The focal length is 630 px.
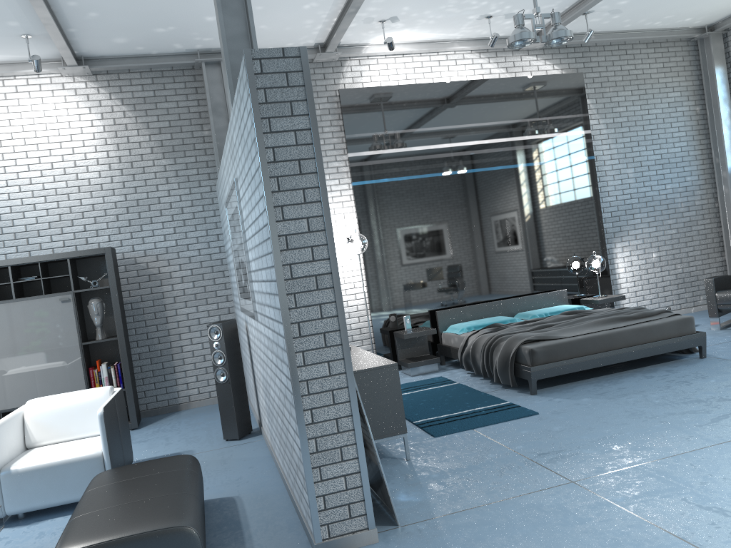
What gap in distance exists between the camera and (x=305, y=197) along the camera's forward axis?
312 centimetres

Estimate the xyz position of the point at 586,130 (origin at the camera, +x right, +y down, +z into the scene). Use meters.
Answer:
(2.97, -1.94, 8.52)

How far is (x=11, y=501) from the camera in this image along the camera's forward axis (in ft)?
13.8

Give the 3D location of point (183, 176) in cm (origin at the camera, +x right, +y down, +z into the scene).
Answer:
(-210, -112, 730)

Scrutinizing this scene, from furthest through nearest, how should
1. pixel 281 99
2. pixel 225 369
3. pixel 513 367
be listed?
pixel 513 367 > pixel 225 369 > pixel 281 99

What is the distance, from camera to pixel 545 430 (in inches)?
181

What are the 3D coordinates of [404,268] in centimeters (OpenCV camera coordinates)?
(48, -7, 782)

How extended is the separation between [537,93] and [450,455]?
5650mm

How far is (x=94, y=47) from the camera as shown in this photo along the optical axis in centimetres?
659

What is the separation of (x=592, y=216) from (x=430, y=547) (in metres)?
6.47

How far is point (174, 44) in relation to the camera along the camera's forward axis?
6.82m

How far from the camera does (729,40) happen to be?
8942 millimetres

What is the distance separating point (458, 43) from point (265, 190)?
5.77 meters

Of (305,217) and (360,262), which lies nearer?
(305,217)

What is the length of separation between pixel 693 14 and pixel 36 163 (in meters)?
8.34

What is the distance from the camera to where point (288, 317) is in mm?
3081

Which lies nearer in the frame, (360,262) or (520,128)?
(360,262)

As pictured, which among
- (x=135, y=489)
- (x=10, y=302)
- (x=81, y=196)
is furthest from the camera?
(x=81, y=196)

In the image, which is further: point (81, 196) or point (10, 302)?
point (81, 196)

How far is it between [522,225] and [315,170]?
221 inches

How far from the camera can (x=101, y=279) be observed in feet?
22.0

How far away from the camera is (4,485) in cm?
419

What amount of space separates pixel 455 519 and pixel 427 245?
16.0 ft
